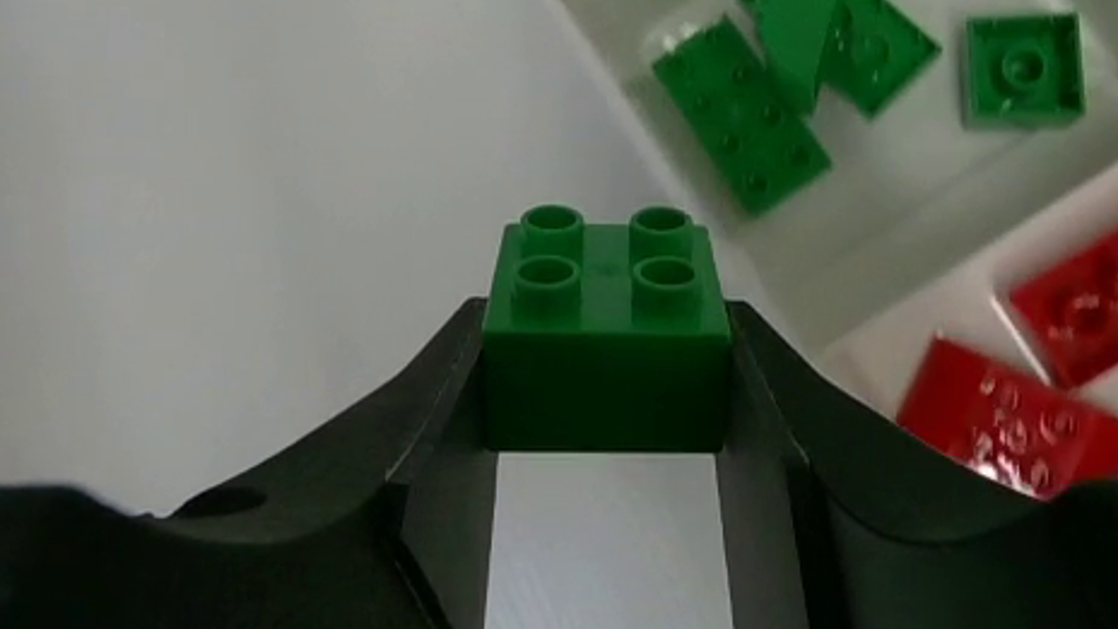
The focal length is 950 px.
Operator: Compared with the small green brick seen at (1022, 56), which side is the attached green brick seen at (603, 319) on in the image, left or right?
Robot: Left
Operator: If someone dragged the small green brick seen at (1022, 56) to the attached green brick seen at (603, 319), would that drag bring the object closer to the camera or farther from it?
Robot: Closer
Operator: To be placed on the attached green brick seen at (603, 319), does the small green brick seen at (1022, 56) have to go down or up in the frame?
Robot: Down
